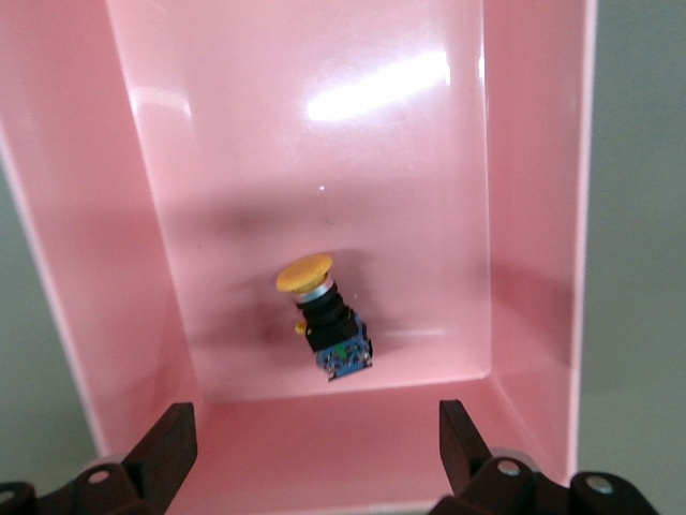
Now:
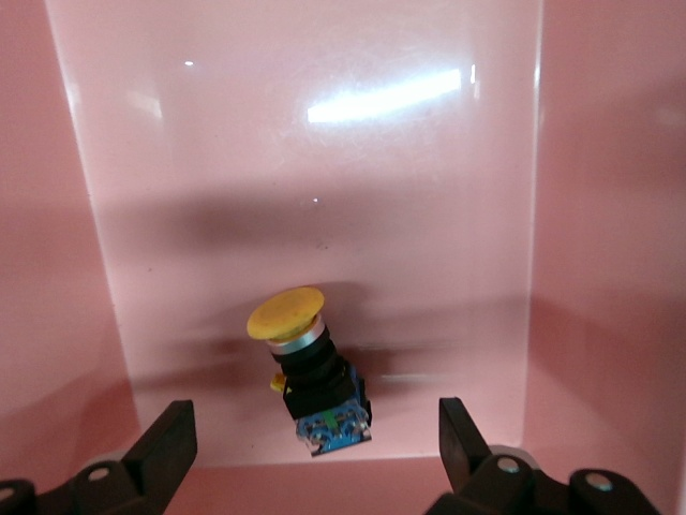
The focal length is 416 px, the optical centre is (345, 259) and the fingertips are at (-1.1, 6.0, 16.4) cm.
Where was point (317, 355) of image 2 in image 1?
[328, 303]
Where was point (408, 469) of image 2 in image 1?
[404, 395]
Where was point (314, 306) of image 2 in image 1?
[325, 266]
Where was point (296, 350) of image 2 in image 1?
[312, 299]
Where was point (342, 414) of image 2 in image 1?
[350, 347]
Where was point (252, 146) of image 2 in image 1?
[273, 149]
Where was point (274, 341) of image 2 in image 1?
[296, 293]
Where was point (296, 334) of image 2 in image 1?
[312, 287]
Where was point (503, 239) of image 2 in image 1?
[466, 213]
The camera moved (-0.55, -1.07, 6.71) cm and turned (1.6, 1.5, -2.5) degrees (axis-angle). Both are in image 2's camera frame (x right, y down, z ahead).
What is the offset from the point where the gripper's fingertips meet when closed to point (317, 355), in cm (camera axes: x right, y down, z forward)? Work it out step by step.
Match in image 1: (328, 303)
Lens distortion: small
Corrected for the turn = (328, 303) rotated by (-1.6, -1.5, 2.5) degrees = (315, 314)
Shift in y = 314 - 355 = -41 px
Pixels from centre = 314 - 259 = 55 px
Depth = (focal length × move down - pixels from centre × move ahead) / shift = (416 × (-1.07) - 55 × 6.71) / (-41) = (-445.12 - 369.05) / (-41) = -814.17 / (-41) = 19.9 cm
Right of the camera = (x - centre x) × depth / focal length = (317 - 345) × 19.9 / 416 = -1.3 cm
Down from the camera = (y - centre y) × depth / focal length = (355 - 259) × 19.9 / 416 = 4.6 cm
From the fingertips = (right, down, depth) - fingertips = (-1.3, 4.6, 19.9) - (-1.1, 6.0, 16.4) = (-0.2, -1.4, 3.5) cm
Would closing now pinch that exact spot? no
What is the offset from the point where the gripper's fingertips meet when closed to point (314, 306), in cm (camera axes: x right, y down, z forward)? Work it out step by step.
Match in image 1: (325, 266)
Lens distortion: small
Corrected for the turn = (325, 266) rotated by (-1.6, -1.5, 2.5) degrees = (314, 277)
Shift in y = 277 - 306 = -29 px
Pixels from centre = 277 - 259 = 18 px
Depth = (focal length × move down - pixels from centre × move ahead) / shift = (416 × (-1.07) - 18 × 6.71) / (-29) = (-445.12 - 120.78) / (-29) = -565.9 / (-29) = 19.5 cm
Right of the camera = (x - centre x) × depth / focal length = (314 - 345) × 19.5 / 416 = -1.5 cm
Down from the camera = (y - centre y) × depth / focal length = (306 - 259) × 19.5 / 416 = 2.2 cm
From the fingertips = (right, down, depth) - fingertips = (-1.5, 2.2, 19.5) - (-1.1, 6.0, 16.4) = (-0.4, -3.8, 3.1) cm
Would closing now pinch that exact spot? no
